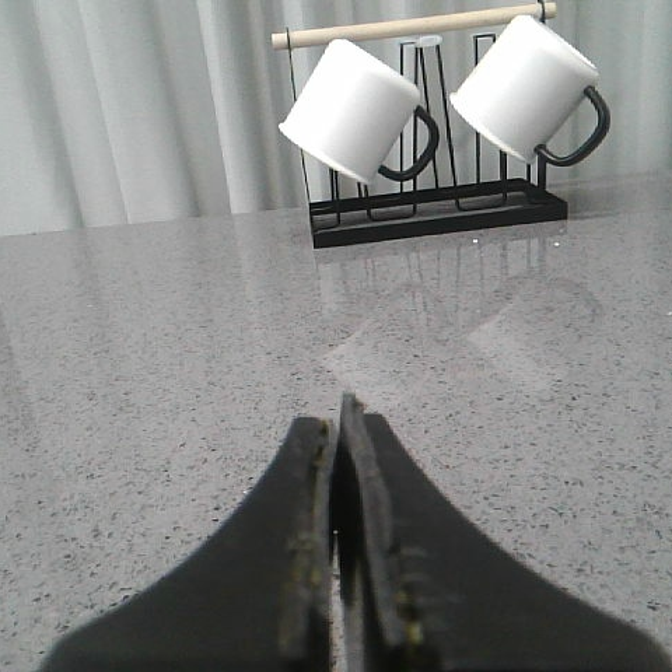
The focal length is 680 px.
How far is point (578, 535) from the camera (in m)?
0.234
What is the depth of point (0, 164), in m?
0.775
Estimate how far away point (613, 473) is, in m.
0.264
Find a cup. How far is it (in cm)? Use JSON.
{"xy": [350, 112], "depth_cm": 53.4}
